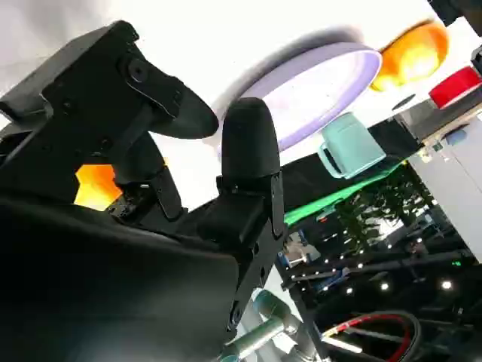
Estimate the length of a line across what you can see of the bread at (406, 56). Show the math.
True size ~ 5.7 cm
Edge pixels: (397, 38), (419, 81)
Apparent size = sqrt((419 - 397)**2 + (81 - 38)**2) = 48 px
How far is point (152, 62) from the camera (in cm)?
17.4
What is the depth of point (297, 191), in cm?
94.8
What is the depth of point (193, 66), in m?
0.196
